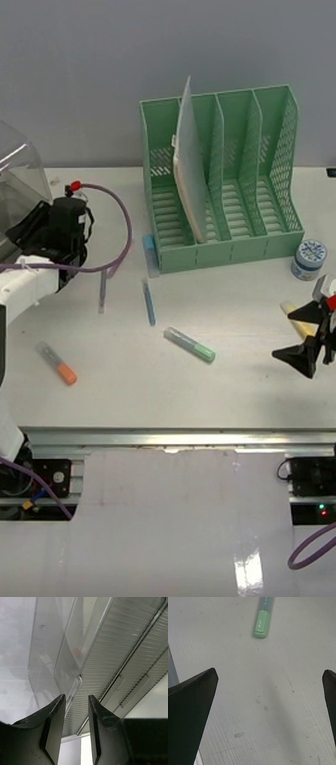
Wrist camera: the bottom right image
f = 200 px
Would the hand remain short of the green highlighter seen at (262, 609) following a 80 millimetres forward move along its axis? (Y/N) Y.
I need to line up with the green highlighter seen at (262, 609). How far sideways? Something like 21 millimetres left.
